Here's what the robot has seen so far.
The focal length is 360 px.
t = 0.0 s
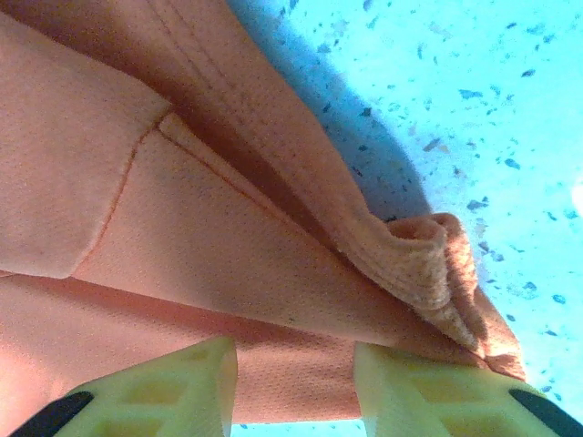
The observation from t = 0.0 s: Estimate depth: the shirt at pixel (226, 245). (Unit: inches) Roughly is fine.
3 inches
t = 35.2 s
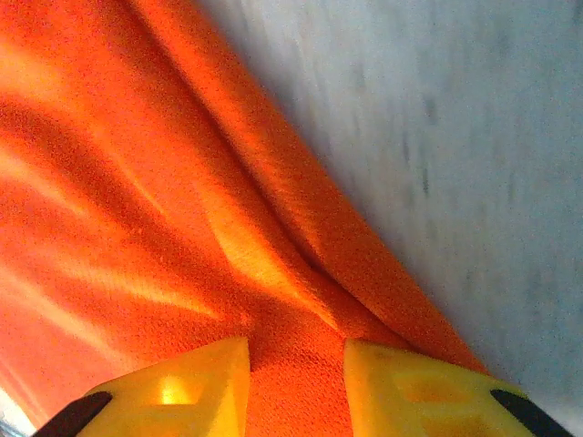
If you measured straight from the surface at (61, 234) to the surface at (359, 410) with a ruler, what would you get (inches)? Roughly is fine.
4 inches
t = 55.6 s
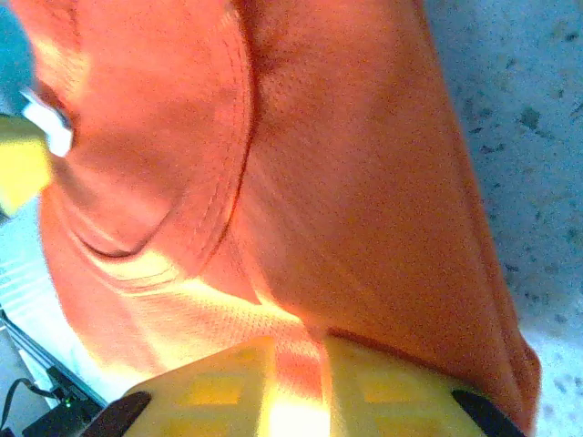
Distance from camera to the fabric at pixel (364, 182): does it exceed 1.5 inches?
yes
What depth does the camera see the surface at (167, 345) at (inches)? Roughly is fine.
6 inches
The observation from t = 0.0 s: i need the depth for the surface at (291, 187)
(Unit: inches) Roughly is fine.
3 inches
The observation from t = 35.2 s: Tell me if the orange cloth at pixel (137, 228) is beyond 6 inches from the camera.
no
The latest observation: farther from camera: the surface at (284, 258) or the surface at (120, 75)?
the surface at (120, 75)
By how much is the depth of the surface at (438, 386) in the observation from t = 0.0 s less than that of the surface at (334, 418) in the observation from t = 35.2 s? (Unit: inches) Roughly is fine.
1 inch
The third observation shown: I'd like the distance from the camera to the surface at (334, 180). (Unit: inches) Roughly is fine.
4 inches
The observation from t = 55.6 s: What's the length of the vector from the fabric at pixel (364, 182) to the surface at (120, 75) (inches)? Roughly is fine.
4 inches
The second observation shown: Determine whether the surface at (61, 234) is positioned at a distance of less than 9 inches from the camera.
yes
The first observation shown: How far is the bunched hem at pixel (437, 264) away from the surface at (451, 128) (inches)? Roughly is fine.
1 inch
